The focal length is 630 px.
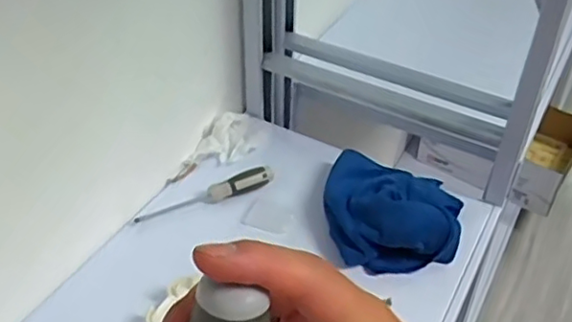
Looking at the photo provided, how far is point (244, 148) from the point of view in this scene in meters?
0.918

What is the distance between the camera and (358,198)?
2.515 ft

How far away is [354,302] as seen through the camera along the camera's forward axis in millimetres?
241

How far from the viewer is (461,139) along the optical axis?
925mm

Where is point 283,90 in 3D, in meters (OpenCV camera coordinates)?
(-0.005, -0.112, 0.998)

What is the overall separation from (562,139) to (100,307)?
1840 millimetres

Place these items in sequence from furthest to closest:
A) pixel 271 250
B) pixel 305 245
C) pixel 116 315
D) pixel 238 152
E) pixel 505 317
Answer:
pixel 505 317 → pixel 238 152 → pixel 305 245 → pixel 116 315 → pixel 271 250

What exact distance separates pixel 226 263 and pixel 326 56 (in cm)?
77.4

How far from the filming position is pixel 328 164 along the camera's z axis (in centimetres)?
93.0

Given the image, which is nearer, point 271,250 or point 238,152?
point 271,250

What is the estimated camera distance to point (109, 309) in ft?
2.395

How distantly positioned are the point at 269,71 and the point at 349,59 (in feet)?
0.410

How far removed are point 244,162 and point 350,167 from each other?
5.98 inches

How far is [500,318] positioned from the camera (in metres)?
2.105

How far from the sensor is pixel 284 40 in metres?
0.960

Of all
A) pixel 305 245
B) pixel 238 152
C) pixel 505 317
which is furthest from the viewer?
pixel 505 317

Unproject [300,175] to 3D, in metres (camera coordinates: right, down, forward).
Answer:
(0.020, 0.021, 0.896)

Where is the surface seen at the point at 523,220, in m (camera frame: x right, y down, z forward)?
(0.825, 0.208, 2.184)

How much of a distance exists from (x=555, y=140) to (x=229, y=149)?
158.2 cm

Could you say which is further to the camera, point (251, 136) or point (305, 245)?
point (251, 136)

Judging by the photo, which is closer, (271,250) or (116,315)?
(271,250)

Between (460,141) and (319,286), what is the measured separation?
0.752 m

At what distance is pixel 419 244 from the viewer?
0.731 metres
